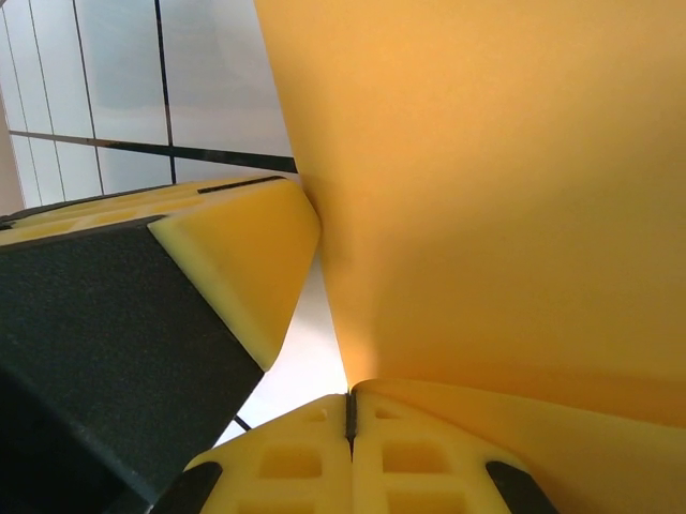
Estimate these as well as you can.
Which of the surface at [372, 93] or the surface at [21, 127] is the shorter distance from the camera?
The surface at [372, 93] is closer to the camera.
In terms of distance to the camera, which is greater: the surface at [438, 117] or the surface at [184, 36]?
The surface at [184, 36] is the farther one.
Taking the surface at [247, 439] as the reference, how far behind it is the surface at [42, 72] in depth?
The gap is 217 mm.
